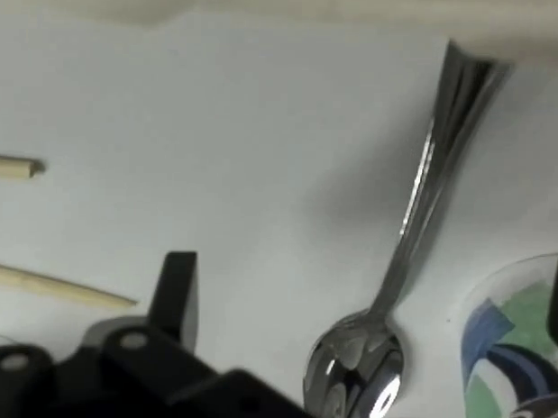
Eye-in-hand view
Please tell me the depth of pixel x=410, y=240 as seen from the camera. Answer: About 8.6 inches
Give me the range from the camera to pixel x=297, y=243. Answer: About 8.7 inches
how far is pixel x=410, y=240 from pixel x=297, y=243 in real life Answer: About 1.4 inches
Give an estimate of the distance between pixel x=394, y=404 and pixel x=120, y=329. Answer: About 7.1 inches
